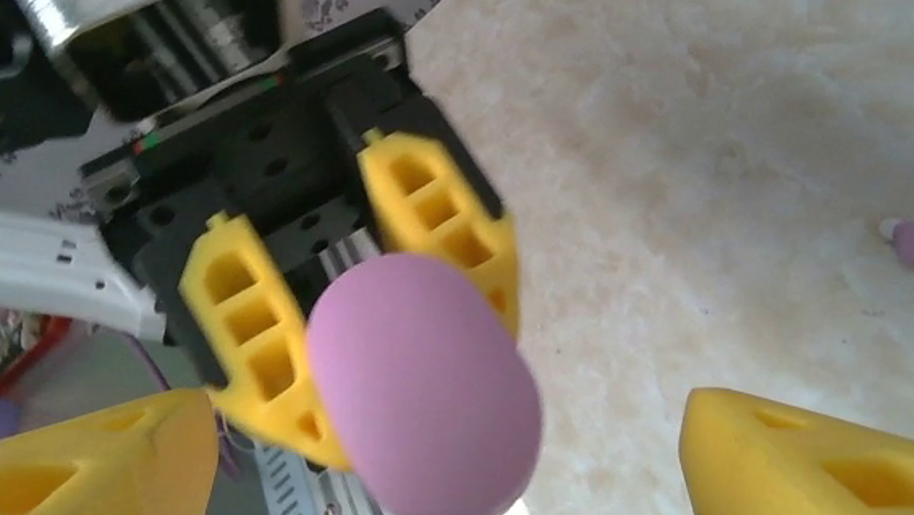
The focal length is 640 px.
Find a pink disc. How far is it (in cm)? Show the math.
Pixel: (429, 391)
Opposite edges: (340, 435), (514, 348)
Size in pixels = sqrt((514 - 340)^2 + (435 - 348)^2) = 195 px
Physical size ≈ 3.9 cm
Depth = focal length * physical size / size in pixels = 640 * 3.9 / 195 = 12.8 cm
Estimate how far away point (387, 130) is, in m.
0.16
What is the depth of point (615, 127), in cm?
47.8
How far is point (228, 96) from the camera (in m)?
0.17
